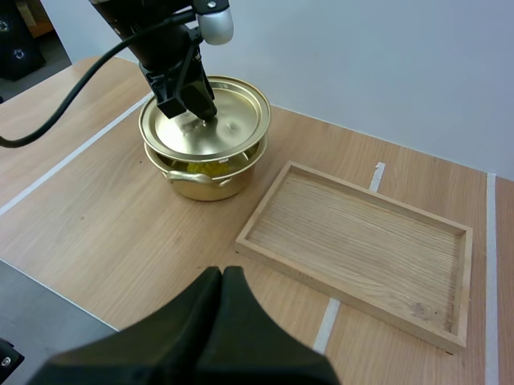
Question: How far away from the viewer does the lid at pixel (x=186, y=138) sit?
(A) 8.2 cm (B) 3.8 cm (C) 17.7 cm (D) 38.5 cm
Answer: (D) 38.5 cm

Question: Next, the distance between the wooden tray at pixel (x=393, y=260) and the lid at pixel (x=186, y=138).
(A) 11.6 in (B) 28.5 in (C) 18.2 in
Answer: (A) 11.6 in

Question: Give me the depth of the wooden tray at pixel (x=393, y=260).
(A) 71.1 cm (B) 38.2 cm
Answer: (B) 38.2 cm

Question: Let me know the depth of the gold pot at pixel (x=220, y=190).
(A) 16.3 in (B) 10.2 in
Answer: (A) 16.3 in

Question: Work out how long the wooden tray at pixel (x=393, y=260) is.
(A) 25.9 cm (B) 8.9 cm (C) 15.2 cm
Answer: (A) 25.9 cm

